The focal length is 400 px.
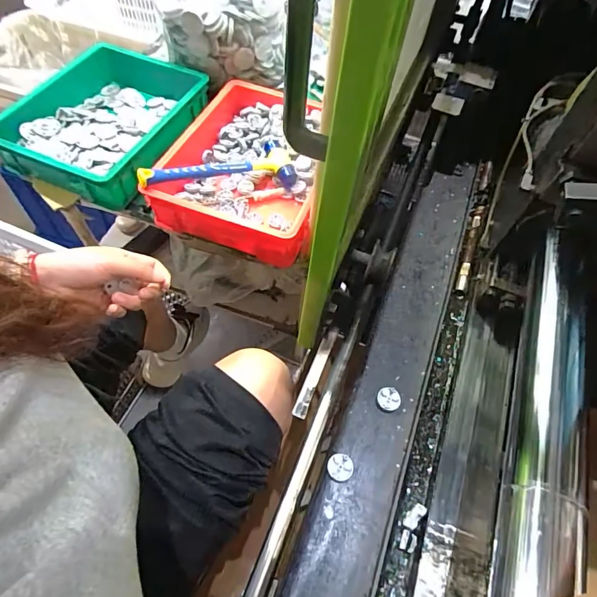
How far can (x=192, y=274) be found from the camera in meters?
0.937

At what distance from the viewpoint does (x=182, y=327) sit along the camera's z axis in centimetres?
94.5

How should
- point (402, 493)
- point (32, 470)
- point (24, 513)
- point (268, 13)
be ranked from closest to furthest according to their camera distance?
1. point (24, 513)
2. point (32, 470)
3. point (402, 493)
4. point (268, 13)

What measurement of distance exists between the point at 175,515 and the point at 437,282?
0.479 m

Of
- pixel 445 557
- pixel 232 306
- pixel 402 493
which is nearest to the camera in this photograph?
pixel 445 557

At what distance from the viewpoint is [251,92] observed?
0.805 metres

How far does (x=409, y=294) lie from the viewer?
0.623 m

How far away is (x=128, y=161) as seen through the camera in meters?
0.692

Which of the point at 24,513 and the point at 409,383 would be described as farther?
the point at 409,383

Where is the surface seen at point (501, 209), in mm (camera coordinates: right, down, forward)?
(330, -145, 658)

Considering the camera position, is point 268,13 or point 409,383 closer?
point 409,383

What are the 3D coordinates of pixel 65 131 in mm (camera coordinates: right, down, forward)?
(-442, -317, 767)

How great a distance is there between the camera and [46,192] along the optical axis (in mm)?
746

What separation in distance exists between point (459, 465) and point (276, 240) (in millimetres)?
383

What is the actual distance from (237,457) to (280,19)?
2.723 feet

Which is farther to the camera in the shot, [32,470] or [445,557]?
[445,557]

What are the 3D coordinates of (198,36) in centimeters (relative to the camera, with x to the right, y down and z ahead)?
(-18.8, -49.4, 76.4)

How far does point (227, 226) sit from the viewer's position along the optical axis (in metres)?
0.622

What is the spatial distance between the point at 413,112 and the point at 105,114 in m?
0.661

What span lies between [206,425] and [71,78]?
862 mm

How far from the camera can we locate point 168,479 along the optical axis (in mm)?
448

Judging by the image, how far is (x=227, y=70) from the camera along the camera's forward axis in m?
0.817

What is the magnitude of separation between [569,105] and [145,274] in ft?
1.801
